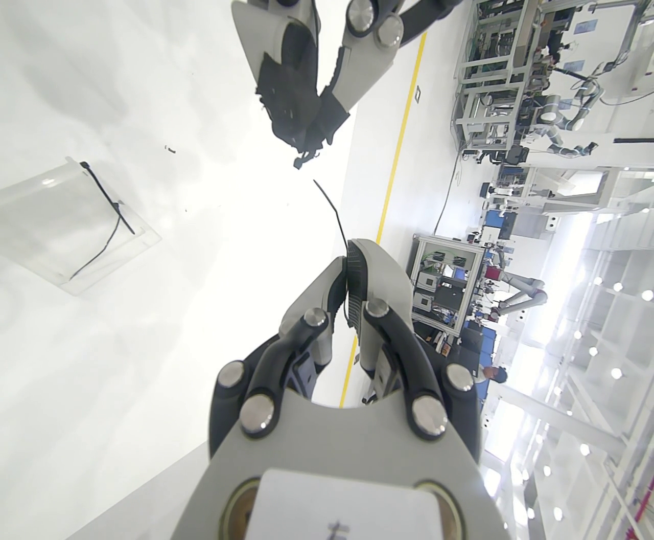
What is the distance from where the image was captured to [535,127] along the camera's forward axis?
3325 mm

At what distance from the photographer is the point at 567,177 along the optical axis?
16.301 feet

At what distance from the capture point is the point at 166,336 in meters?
0.34

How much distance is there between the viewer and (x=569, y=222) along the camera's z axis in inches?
196.19

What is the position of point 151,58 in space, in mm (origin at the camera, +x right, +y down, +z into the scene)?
(-221, -219, 257)

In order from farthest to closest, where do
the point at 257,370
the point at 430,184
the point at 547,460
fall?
the point at 547,460 → the point at 430,184 → the point at 257,370

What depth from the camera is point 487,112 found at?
132.52 inches

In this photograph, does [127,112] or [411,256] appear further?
[411,256]

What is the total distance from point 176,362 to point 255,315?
14.2 cm

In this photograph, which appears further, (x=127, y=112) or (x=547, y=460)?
(x=547, y=460)

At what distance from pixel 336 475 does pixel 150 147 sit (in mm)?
369

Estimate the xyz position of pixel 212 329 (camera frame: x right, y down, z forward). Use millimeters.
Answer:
(-234, 133, 395)

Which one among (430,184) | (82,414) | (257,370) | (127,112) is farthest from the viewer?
(430,184)

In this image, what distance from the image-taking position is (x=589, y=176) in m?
4.70

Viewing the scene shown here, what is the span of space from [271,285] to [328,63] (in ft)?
1.53

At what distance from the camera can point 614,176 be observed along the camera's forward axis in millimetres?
4309

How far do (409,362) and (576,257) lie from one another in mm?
6856

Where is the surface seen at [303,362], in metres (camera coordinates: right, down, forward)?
(-0.015, 0.038, 0.079)

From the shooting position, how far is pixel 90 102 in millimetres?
229

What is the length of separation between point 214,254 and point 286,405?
36.5cm

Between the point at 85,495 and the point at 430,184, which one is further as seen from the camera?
the point at 430,184

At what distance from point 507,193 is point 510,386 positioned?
4469 mm

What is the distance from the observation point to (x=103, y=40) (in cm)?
22.5
